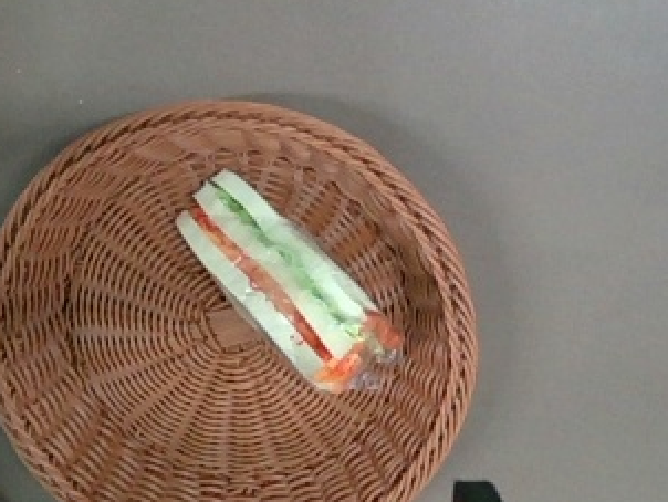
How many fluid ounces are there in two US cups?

16 fluid ounces

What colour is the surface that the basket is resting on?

The surface is grey.

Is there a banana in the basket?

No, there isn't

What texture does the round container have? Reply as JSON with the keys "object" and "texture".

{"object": "basket", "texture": "woven"}

I need to know which is nearer the camera, the sandwich located at (284, 281) or the round reddish-brown basket located at (127, 370). Tell me briefly.

I'd say the sandwich.

